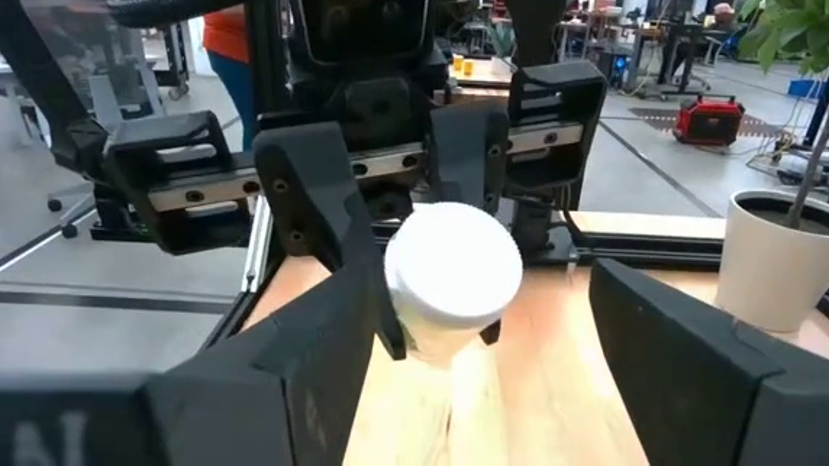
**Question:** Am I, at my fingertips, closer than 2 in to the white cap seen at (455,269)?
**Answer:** Yep.

